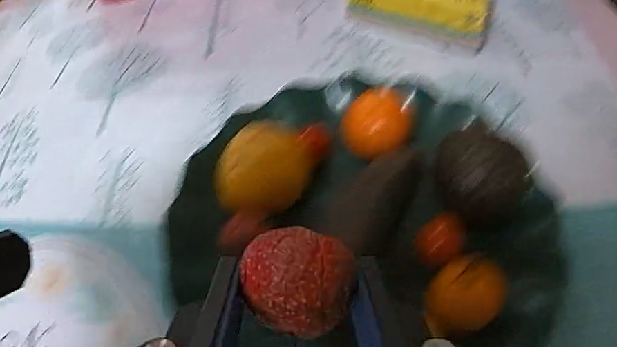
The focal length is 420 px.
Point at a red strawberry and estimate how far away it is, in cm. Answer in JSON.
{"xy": [299, 282], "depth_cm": 9.9}
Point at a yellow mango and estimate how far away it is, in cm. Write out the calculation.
Position in the image: (261, 168)
Endpoints: (217, 161), (312, 176)
Span in the image = √((312 − 217)² + (176 − 161)²) = 96 px
True span ≈ 5.7 cm
Depth = focal length × true span ÷ span in the image = 420 × 5.7 ÷ 96 = 24.9 cm
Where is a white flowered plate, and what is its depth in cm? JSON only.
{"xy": [88, 292], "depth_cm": 23.8}
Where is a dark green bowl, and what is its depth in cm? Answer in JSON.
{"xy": [544, 237], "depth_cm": 21.8}
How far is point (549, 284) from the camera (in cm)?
19.7
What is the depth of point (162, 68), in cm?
37.4
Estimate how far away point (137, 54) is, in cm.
39.4
